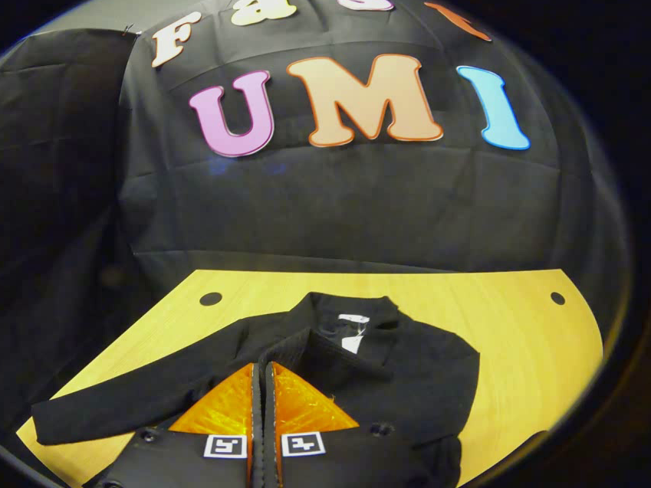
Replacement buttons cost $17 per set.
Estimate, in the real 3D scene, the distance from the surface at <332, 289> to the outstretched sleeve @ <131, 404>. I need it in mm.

444 mm

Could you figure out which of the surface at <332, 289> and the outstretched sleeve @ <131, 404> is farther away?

the surface at <332, 289>

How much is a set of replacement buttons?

$17 per set

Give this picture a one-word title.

Jacket

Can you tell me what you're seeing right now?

I see a black jacket laid on a light wooden table in front of a black cloth backdrop with colourful letters, with my orange gripper fingers over the jacket.

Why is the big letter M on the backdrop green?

It isn't green; it's orange-tan.

